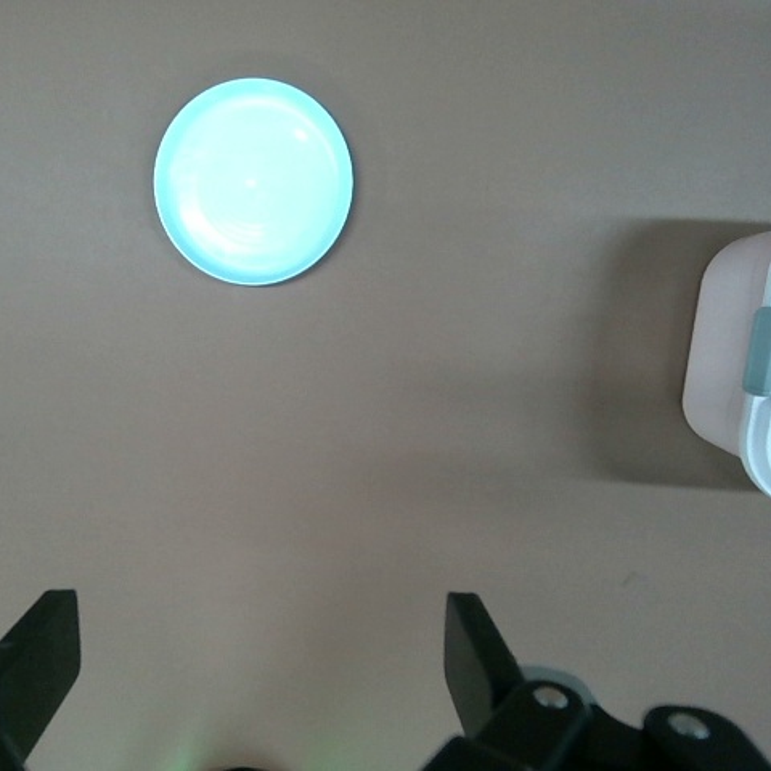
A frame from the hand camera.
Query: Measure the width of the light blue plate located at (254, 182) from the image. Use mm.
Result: 185 mm
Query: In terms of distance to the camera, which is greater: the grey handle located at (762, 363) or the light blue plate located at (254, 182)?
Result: the light blue plate
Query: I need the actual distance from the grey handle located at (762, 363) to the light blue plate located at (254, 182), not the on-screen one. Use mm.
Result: 439 mm
